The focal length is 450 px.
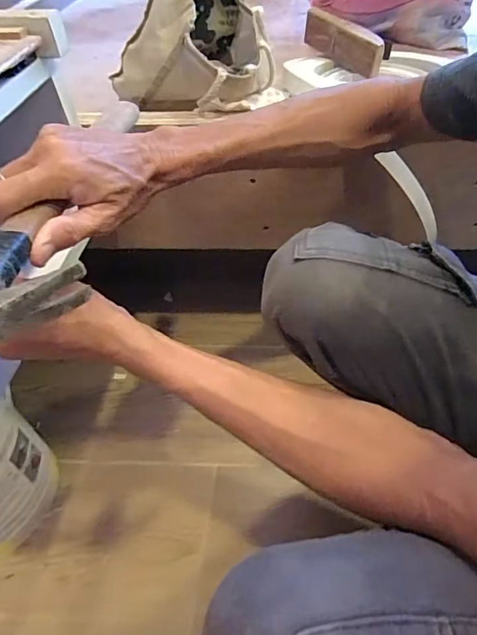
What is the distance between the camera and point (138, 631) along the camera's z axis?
0.585m

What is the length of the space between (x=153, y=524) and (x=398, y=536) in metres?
0.444

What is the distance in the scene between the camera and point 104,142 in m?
0.328

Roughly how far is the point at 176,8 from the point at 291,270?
0.402m

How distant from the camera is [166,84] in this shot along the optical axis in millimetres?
544

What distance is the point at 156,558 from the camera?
632mm

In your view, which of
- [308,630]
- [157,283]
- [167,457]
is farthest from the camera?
[157,283]

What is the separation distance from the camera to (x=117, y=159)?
1.067 feet

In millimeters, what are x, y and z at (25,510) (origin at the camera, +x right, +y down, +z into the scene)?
(-262, 234, 645)

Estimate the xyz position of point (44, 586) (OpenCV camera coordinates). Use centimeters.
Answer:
(-22.8, 31.7, 63.2)

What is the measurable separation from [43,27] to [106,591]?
63.5cm

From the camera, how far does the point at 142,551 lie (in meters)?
0.639

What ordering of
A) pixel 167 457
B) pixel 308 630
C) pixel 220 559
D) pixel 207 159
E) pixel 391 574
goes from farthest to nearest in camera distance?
pixel 167 457 → pixel 220 559 → pixel 207 159 → pixel 391 574 → pixel 308 630

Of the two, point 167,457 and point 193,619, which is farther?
point 167,457

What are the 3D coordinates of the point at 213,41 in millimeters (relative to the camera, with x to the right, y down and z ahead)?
(-40, -438, 657)

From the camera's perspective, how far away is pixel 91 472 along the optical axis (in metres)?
0.718

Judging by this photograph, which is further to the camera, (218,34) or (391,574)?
(218,34)

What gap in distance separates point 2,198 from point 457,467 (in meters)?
0.335

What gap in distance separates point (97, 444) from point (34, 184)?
0.532 metres

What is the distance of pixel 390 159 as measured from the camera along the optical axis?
1.588ft

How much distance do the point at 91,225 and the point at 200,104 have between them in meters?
0.294

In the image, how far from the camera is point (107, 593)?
0.614m

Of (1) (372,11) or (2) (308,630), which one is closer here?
(2) (308,630)
